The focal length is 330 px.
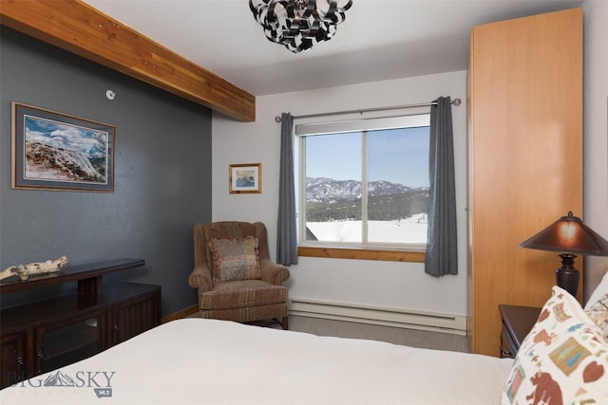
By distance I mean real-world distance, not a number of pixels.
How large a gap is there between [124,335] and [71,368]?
57.5 inches

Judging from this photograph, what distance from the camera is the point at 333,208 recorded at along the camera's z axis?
151 inches

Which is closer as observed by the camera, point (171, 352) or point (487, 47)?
point (171, 352)

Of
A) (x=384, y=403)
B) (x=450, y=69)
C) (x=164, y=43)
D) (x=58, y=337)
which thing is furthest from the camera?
(x=450, y=69)

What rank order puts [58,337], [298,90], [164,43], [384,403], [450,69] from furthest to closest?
[298,90] → [450,69] → [164,43] → [58,337] → [384,403]

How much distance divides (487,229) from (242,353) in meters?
1.70

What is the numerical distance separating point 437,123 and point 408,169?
549 mm

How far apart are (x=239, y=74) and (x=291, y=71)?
513 mm

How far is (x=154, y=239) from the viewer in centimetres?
337

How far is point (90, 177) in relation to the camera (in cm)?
273

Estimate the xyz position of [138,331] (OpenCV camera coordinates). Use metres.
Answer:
(-1.28, 1.00, 2.57)

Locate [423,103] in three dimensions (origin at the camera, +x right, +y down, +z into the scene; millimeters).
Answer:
(1165, -965, 3260)

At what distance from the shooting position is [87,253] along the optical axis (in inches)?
107

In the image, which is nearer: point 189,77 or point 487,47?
point 487,47

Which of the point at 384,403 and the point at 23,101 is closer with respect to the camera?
the point at 384,403

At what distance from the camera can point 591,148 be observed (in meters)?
1.91

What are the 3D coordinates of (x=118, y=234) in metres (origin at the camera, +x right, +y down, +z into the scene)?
(-1.66, 0.29, 2.98)

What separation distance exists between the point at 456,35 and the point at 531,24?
1.85 feet

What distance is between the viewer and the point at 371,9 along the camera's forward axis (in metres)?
2.18

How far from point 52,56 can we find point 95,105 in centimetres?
44

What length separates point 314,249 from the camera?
3725mm

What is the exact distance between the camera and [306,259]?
3768 mm

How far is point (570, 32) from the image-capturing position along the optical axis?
77.9 inches
